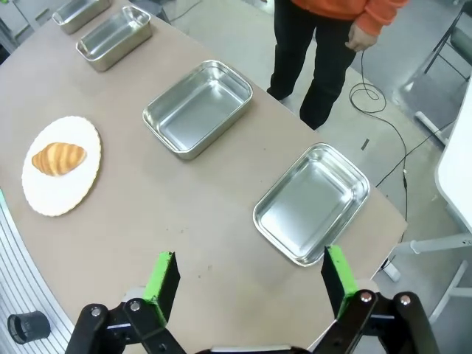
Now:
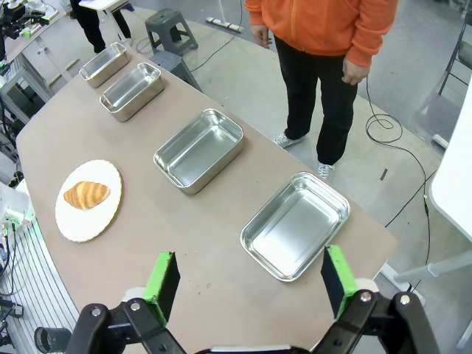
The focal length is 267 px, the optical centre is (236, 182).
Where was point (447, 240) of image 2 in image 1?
[423, 217]
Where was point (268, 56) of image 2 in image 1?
[251, 12]
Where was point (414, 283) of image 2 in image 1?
[390, 256]
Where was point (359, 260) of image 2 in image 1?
[371, 242]
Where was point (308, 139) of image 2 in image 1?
[289, 101]
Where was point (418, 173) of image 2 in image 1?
[399, 147]
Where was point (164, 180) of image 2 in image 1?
[155, 142]
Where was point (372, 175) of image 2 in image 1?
[354, 144]
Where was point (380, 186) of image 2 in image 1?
[361, 156]
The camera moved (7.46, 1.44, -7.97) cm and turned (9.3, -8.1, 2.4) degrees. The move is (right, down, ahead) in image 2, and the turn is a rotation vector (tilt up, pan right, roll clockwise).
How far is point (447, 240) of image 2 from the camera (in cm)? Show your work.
In image 1: (423, 217)
Lens distortion: too large to triangulate
Depth ≈ 116.2 cm
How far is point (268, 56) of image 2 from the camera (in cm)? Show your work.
In image 1: (251, 12)
Lens distortion: too large to triangulate
Depth ≈ 205.9 cm
